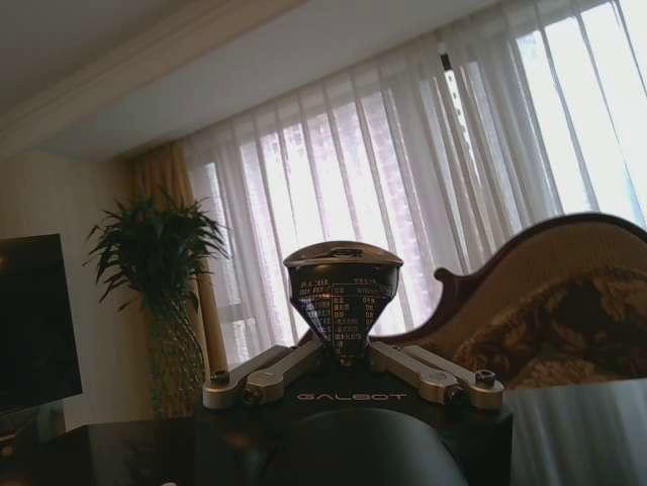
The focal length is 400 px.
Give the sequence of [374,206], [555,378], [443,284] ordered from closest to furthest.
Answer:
[555,378], [443,284], [374,206]

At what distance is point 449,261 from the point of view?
7.533 ft

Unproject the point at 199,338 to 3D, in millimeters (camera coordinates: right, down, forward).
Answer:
(-817, 641, 2710)

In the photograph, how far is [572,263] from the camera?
1.477 meters

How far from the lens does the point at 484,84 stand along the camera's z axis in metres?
2.276

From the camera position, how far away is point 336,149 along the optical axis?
257.5cm

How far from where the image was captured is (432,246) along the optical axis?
7.667 feet

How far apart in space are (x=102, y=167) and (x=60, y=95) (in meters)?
0.730

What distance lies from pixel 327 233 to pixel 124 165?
175.1cm

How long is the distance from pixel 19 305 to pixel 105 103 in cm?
119.8

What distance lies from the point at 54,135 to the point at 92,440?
7.397 ft

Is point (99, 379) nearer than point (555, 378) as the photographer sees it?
No

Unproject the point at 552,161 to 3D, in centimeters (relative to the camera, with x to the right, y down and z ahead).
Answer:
(126.5, -45.3, 212.2)

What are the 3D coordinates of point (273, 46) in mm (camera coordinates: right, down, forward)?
(-228, -1003, 1983)

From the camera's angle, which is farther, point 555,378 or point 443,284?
point 443,284

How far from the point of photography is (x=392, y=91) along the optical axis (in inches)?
96.77

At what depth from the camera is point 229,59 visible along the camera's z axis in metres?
2.003

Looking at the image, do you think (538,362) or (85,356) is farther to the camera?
(85,356)

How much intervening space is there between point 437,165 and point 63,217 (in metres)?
2.402

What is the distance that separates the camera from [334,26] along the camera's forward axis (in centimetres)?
194.8

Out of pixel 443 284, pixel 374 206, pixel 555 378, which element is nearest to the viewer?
pixel 555 378

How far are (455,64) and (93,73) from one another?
2062 mm

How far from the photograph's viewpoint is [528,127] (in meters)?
2.180
